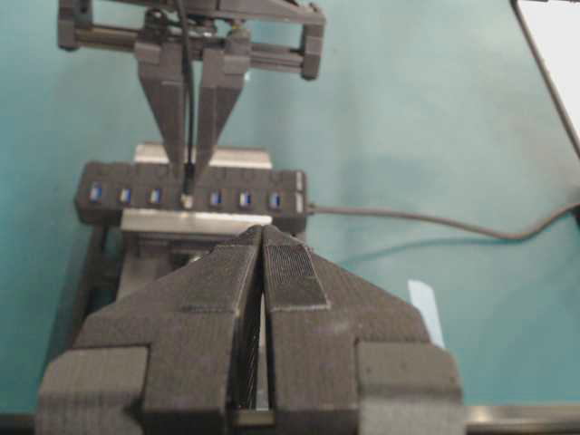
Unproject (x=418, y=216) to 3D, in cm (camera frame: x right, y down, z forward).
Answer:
(11.1, 0.2, 46.2)

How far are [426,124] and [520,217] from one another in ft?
0.402

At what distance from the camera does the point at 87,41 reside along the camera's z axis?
1.097 feet

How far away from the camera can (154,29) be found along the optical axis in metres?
0.310

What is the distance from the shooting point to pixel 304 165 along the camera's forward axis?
49.2cm

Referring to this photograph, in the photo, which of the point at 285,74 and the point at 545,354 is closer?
the point at 545,354

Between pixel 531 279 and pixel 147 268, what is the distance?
0.286m

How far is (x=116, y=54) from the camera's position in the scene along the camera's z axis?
0.560 m

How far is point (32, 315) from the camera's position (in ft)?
1.261

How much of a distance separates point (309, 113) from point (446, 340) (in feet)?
0.790

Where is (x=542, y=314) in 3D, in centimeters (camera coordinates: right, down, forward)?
(19.2, 7.3, 42.1)

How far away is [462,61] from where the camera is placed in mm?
605

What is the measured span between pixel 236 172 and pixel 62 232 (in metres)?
0.139

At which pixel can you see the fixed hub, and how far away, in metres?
[191, 193], 0.388 metres

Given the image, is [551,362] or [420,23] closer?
[551,362]

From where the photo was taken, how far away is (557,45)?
642 mm

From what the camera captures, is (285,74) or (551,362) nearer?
(551,362)

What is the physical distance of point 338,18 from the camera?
63.2 cm
